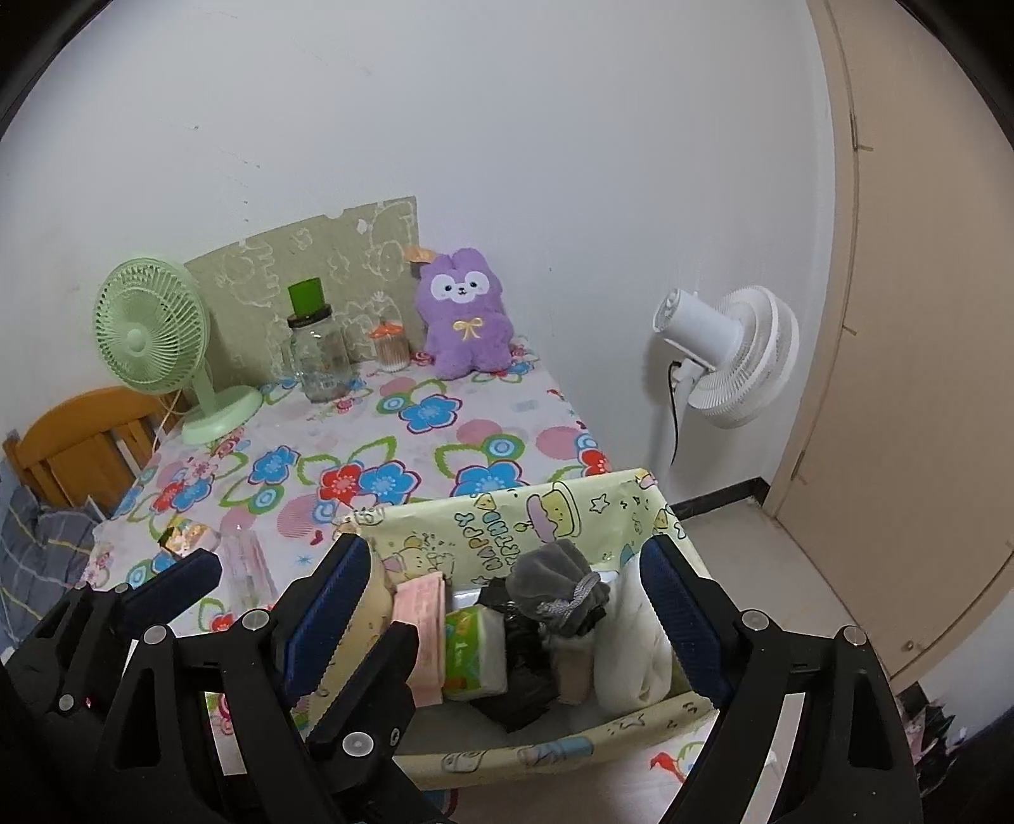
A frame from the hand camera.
If the arm is centered on the white fan and needs to be centered on the purple plush bunny, does it move right or left in the camera view? Answer in JSON. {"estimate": "left"}
Rotating the image by a full turn, which half holds the white fan, right or left? Answer in JSON. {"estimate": "right"}
